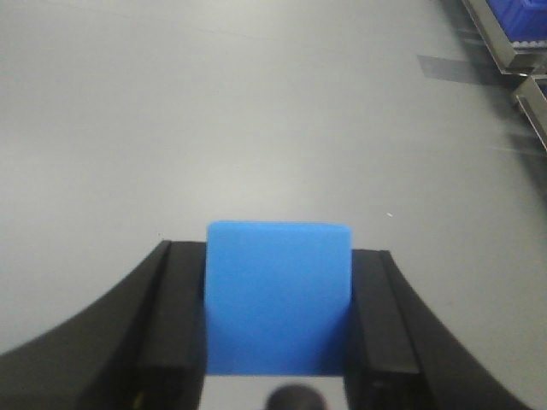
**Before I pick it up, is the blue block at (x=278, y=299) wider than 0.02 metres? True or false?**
True

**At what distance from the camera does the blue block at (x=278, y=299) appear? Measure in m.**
About 0.096 metres

